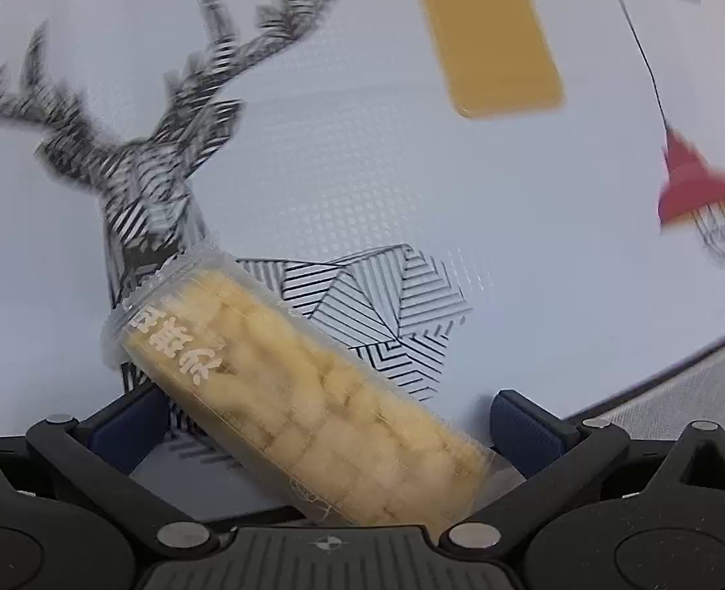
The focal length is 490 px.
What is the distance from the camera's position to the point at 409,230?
0.157 metres

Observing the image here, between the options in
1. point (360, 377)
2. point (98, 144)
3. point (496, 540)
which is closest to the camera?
point (496, 540)

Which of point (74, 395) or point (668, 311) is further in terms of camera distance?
point (668, 311)

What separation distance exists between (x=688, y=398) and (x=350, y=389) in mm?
116

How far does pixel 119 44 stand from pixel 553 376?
18.5cm

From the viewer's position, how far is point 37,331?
0.127 metres

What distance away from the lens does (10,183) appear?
5.36 inches

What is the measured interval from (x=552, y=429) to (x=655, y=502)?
0.039 m

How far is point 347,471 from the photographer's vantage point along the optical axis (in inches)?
4.19

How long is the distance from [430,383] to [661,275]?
0.346ft

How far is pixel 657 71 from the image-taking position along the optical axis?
194 millimetres

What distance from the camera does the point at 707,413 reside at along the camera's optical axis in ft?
0.439

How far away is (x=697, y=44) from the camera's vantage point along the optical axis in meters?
0.205

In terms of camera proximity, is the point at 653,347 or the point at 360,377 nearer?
the point at 360,377

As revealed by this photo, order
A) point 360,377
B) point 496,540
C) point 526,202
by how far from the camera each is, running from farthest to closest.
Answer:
point 526,202, point 360,377, point 496,540

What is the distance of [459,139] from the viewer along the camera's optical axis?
0.168 metres

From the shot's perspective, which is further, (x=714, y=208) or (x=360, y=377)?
(x=714, y=208)

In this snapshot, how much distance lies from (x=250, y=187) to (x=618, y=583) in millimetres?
144

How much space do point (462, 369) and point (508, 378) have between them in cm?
1.5

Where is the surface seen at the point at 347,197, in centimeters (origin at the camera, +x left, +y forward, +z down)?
(0.5, 15.7, -3.1)

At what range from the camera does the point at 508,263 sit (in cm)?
15.9

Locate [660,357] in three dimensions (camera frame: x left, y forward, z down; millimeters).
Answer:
(-103, 148, 22)

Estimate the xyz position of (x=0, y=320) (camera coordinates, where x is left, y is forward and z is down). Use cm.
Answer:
(11.3, 12.6, 0.9)
